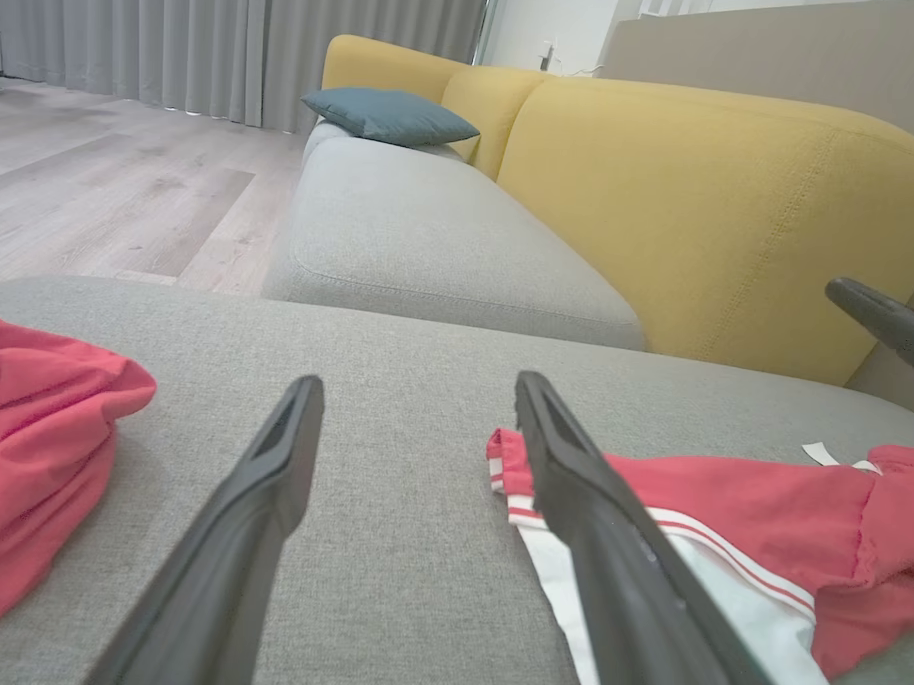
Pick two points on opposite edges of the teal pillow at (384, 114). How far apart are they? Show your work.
True size: about 64.7 cm
Edges: (302, 98), (478, 134)
Size in the image = sqrt((478 - 302)^2 + (134 - 98)^2) = 180 px
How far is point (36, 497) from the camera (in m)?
0.177
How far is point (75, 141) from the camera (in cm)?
205.5
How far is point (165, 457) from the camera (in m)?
0.251
